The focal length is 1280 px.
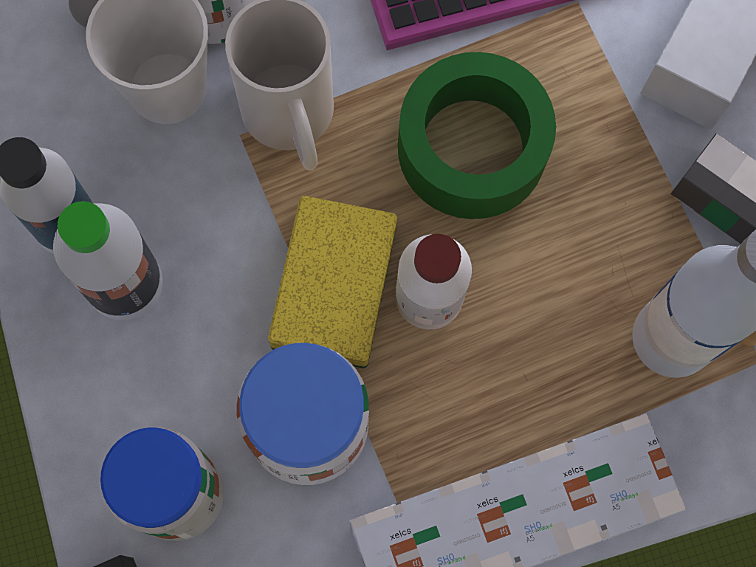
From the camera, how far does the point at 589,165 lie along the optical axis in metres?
0.959

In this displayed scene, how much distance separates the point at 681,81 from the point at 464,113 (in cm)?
16.1

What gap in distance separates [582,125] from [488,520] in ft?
1.044

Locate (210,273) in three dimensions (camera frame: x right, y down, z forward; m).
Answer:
(-0.123, -0.007, 0.935)

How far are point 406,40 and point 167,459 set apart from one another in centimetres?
38.1

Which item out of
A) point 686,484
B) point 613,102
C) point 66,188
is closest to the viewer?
point 66,188

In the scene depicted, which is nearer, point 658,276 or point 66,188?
point 66,188

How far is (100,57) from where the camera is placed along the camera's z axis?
0.893 metres

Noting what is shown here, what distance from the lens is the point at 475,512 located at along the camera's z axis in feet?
2.716

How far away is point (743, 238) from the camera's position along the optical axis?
93.4 centimetres

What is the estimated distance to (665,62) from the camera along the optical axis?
0.922 meters

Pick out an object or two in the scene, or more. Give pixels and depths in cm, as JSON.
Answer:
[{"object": "cup", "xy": [152, 54], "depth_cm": 96.9}]

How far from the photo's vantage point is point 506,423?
2.986 feet

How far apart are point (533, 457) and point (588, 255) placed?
179 millimetres

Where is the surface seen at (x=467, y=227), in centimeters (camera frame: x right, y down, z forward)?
(6.6, -4.1, 94.6)

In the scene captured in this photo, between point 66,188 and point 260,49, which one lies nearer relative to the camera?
point 66,188

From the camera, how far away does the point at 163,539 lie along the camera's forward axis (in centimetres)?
87.4

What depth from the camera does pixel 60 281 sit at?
3.059 feet
